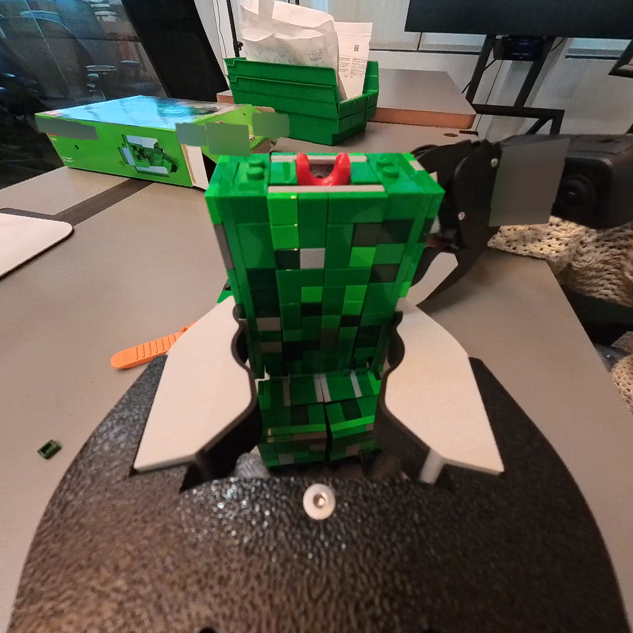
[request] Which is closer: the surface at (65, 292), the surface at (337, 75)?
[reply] The surface at (65, 292).
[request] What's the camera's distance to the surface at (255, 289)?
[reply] 0.093 meters.
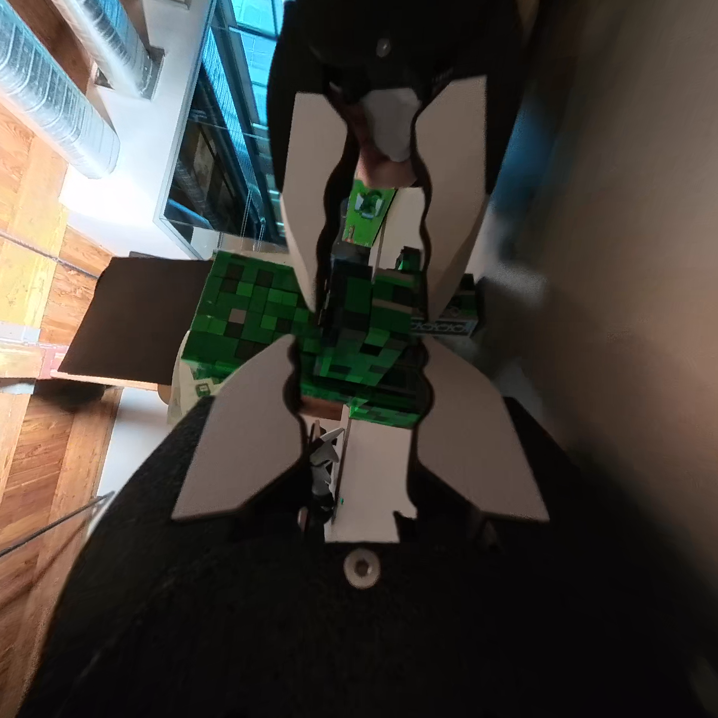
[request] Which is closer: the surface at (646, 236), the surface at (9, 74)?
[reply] The surface at (646, 236).
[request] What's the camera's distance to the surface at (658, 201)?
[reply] 0.078 meters.
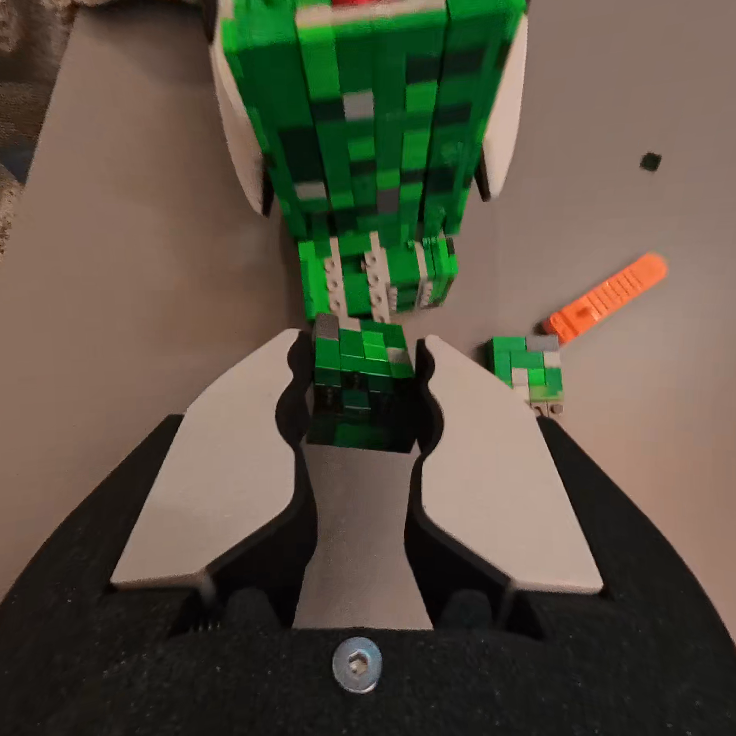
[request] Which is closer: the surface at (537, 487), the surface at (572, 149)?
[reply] The surface at (537, 487).
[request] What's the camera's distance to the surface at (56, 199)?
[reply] 0.248 meters.
